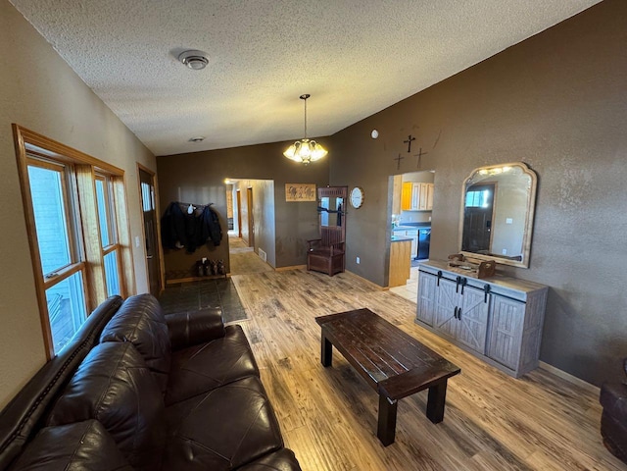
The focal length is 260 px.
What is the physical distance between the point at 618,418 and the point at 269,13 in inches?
121

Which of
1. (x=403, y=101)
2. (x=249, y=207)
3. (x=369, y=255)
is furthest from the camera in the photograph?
(x=249, y=207)

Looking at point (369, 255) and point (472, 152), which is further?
point (369, 255)

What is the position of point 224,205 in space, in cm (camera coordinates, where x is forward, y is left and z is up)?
(522, 177, 60)

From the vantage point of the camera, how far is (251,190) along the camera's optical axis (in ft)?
26.2

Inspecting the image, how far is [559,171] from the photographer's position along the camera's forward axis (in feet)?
7.54

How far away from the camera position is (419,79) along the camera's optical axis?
3.13m

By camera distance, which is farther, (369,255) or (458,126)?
(369,255)

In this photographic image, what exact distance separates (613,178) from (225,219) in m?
5.21

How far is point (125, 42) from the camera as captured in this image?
1.36 meters

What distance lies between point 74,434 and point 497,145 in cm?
368

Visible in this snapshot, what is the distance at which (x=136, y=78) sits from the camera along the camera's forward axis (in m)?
1.75

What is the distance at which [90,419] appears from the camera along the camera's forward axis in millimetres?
978

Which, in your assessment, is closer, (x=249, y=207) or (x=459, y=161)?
(x=459, y=161)

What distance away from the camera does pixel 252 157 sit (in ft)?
17.5

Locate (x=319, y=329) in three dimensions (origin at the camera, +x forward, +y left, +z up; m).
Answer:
(3.24, -0.08, -1.16)

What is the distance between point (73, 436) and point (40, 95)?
4.77 ft

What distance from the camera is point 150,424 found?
3.80 ft

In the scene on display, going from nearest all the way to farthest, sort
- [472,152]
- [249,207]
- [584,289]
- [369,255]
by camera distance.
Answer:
1. [584,289]
2. [472,152]
3. [369,255]
4. [249,207]

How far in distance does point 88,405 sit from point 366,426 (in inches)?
65.2

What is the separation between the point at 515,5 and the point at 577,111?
99 cm

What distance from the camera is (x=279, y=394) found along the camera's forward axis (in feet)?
7.04

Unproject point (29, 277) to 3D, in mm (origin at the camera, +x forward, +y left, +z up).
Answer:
(1118, 1213, -178)
